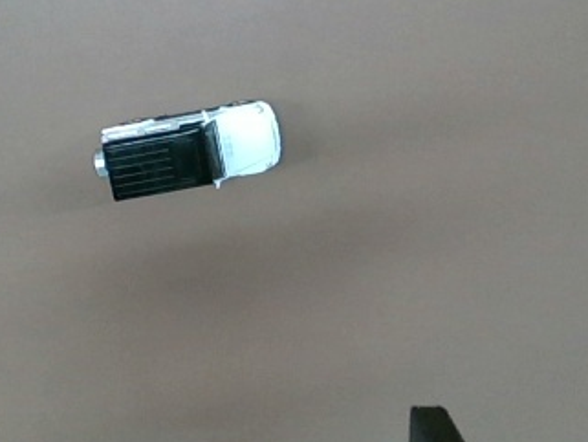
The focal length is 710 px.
Q: Give a pixel on the jeep, and its distance along the optical axis in inches.
A: 189,156, 18.2 inches
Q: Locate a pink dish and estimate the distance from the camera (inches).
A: not in frame
